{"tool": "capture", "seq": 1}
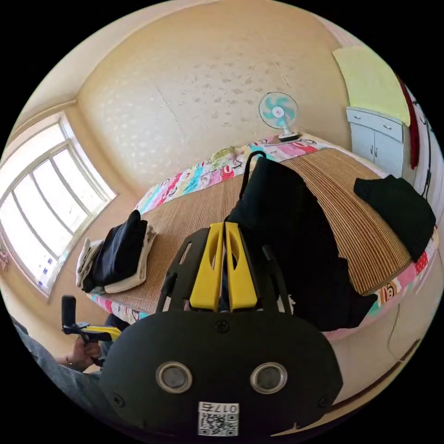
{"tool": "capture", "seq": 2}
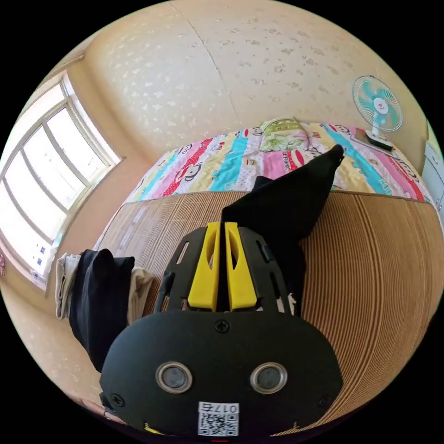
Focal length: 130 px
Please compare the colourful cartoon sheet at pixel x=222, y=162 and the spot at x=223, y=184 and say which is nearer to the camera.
The spot at x=223, y=184
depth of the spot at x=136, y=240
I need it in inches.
20.4in
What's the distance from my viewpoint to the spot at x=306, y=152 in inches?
17.7in
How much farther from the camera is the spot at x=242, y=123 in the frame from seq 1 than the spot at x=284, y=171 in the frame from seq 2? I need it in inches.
23.9in
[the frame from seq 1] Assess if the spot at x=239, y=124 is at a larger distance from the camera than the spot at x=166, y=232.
Yes
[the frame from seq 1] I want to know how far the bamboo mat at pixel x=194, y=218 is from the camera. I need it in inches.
24.5in
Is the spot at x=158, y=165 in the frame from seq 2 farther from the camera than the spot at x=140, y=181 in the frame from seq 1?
No
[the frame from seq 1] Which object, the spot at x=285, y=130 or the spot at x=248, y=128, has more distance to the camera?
The spot at x=248, y=128
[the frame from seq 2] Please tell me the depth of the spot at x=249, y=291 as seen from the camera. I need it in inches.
2.5in
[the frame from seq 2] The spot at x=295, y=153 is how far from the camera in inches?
18.5in
